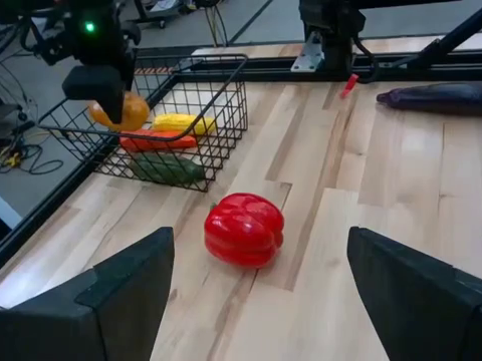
| fingertip plane to the red pepper at pixel column 244, row 221 | 20.7 cm |
